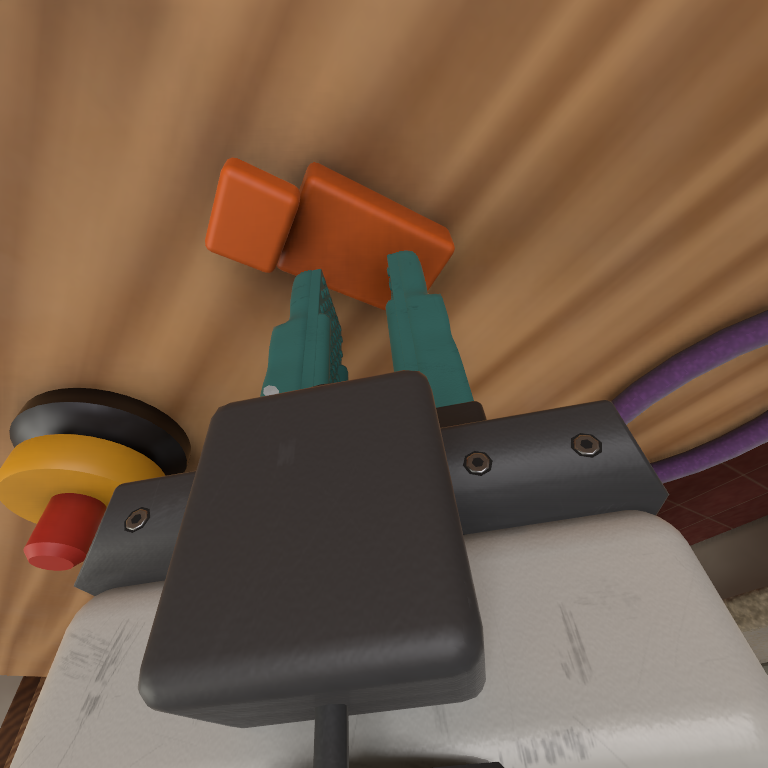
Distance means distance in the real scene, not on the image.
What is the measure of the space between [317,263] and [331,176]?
0.099 ft

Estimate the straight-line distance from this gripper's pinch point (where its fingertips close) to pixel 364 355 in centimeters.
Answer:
6.4

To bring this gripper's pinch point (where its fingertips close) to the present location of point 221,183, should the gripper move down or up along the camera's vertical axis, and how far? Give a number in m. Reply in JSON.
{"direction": "up", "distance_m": 0.026}

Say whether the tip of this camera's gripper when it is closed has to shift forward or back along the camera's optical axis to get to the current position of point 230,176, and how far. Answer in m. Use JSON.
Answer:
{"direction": "back", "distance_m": 0.032}

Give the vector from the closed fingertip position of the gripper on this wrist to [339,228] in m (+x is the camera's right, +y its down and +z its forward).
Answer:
(-0.008, -0.022, -0.007)

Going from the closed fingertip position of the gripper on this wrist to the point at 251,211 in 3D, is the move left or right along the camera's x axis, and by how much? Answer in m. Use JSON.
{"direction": "left", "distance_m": 0.033}

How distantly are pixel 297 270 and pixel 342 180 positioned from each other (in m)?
0.04

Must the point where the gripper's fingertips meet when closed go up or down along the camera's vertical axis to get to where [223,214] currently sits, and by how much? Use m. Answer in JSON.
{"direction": "up", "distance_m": 0.019}

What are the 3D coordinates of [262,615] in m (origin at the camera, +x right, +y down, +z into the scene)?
(-0.011, 0.021, 0.038)

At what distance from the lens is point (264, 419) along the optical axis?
2.17 inches

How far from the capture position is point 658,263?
18.9 centimetres

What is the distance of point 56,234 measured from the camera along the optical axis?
160 mm

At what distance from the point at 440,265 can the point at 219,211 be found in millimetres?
80

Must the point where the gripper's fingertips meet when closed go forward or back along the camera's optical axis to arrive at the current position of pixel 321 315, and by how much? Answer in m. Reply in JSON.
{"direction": "back", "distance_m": 0.029}

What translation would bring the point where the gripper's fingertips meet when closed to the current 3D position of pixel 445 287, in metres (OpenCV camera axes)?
(0.036, -0.011, 0.035)

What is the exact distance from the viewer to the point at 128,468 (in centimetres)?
21.1

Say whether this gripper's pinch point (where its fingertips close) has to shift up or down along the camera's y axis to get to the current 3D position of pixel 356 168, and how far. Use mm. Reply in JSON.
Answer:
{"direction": "up", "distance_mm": 45}

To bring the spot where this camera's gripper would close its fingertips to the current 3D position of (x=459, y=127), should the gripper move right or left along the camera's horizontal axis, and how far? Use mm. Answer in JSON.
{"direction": "right", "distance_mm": 34}

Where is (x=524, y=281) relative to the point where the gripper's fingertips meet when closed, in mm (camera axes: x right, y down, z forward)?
(72, -13, 36)

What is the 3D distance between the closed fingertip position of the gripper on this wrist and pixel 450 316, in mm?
62
